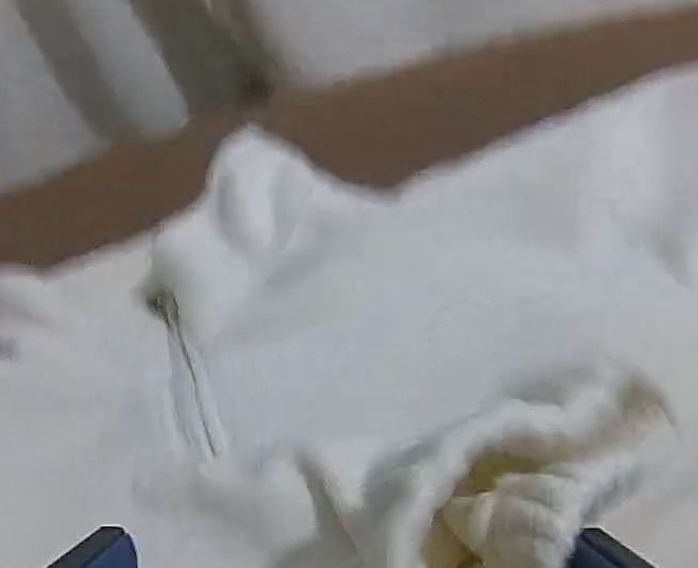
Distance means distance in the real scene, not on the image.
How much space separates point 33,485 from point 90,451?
29 mm

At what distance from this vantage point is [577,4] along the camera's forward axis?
0.722 m

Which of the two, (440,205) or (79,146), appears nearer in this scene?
(440,205)

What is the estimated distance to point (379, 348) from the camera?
0.309m

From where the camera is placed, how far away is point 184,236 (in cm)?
40.3

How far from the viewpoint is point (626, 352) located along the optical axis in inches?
10.57

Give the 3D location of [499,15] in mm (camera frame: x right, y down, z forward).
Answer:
(144, -261, 725)

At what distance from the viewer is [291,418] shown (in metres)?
0.303

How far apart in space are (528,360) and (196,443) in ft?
0.447

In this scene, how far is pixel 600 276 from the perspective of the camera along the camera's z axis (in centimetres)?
30.1

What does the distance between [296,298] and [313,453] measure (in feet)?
0.287

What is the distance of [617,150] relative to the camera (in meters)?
0.344

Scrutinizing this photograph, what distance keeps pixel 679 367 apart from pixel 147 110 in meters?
0.667

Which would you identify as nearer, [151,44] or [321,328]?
[321,328]

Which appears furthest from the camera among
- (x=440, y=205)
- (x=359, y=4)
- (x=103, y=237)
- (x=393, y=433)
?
(x=359, y=4)

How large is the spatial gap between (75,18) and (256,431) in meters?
0.612

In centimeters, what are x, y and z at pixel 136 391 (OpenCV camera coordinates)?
(-9.5, 4.7, 34.5)

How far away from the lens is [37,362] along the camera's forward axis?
35.3 cm

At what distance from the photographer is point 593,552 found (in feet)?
0.414

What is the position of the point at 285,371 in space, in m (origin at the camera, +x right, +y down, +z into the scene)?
(-0.026, 0.036, 0.322)

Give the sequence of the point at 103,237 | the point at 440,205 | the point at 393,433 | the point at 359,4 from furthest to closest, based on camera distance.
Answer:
the point at 359,4, the point at 103,237, the point at 440,205, the point at 393,433

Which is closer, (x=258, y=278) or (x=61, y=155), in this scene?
(x=258, y=278)

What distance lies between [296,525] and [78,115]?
2.258 ft
